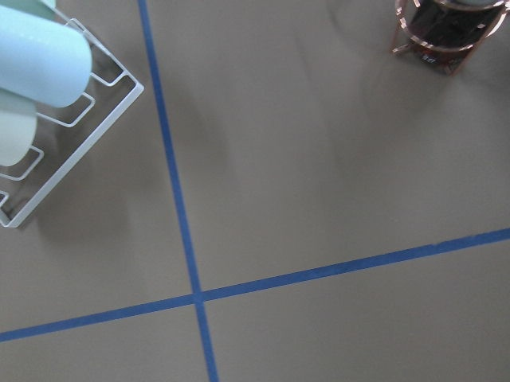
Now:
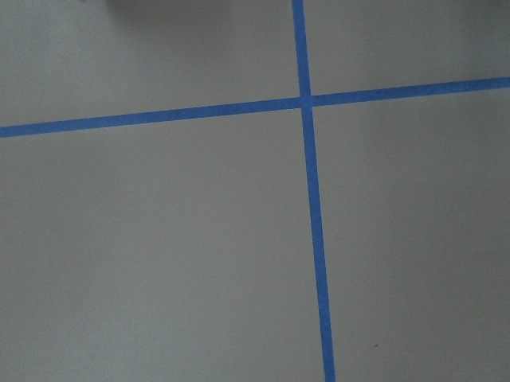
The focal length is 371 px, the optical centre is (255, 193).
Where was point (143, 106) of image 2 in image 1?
[68, 313]
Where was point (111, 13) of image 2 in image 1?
[41, 239]
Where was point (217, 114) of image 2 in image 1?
[126, 315]
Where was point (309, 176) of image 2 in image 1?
[208, 366]
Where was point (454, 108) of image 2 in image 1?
[329, 291]
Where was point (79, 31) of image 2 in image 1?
[19, 256]
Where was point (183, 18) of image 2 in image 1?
[94, 237]
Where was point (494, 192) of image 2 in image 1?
[382, 370]
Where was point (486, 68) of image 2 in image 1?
[352, 250]
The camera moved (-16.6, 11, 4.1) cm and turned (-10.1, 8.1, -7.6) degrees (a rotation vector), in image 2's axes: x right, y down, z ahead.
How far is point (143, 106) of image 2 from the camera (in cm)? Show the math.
In image 1: (68, 313)
Lens distortion: small
With the camera's turn undone = (68, 313) rotated by (10.1, -8.1, 7.6) degrees = (-6, 221)
Parallax in x = -6 - 143 = -149 px
Pixels from centre = -6 - 255 = -261 px
Depth = (focal length · move right - pixels from centre · move ahead) / parallax = (371 · (-16.6) - (-261) · 4.1) / (-149) = (-6158.6 - (-1070.1)) / (-149) = -5088.5 / (-149) = 34.2 cm
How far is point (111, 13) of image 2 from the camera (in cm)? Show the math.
In image 1: (41, 239)
Lens distortion: small
With the camera's turn undone = (41, 239) rotated by (10.1, -8.1, 7.6) degrees = (-36, 139)
Parallax in x = -36 - 111 = -147 px
Pixels from centre = -36 - 255 = -291 px
Depth = (focal length · move right - pixels from centre · move ahead) / parallax = (371 · (-16.6) - (-291) · 4.1) / (-147) = (-6158.6 - (-1193.1)) / (-147) = -4965.5 / (-147) = 33.8 cm
